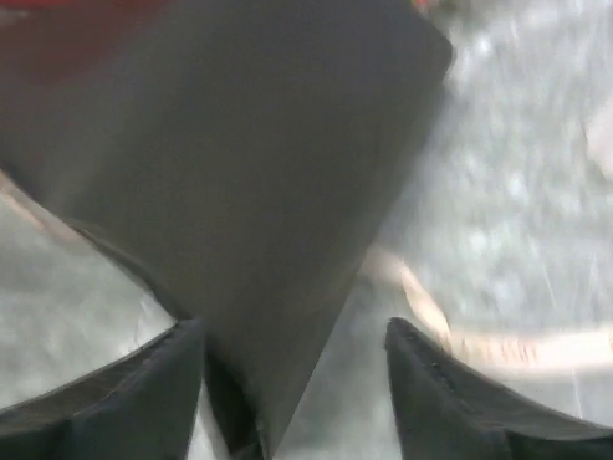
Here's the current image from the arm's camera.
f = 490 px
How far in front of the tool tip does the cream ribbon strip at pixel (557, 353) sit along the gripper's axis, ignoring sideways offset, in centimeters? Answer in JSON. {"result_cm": 8.1}
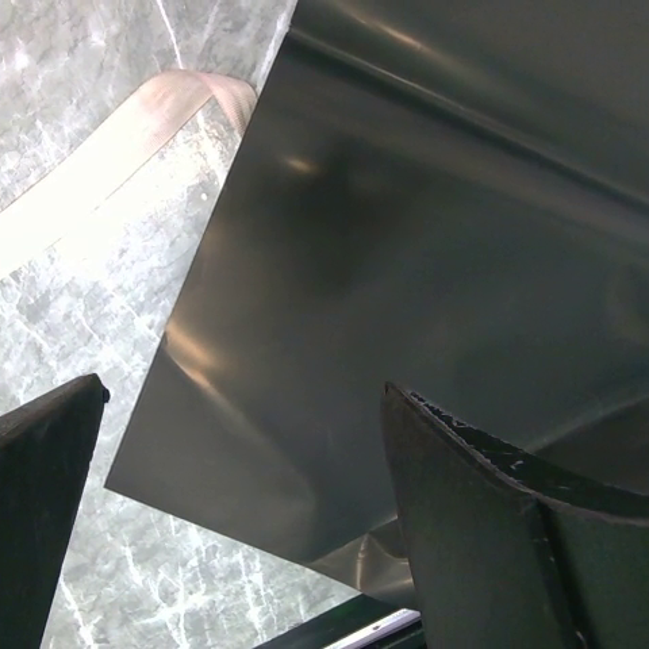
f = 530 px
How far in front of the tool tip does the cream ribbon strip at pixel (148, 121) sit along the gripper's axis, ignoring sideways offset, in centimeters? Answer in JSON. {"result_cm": 14.7}
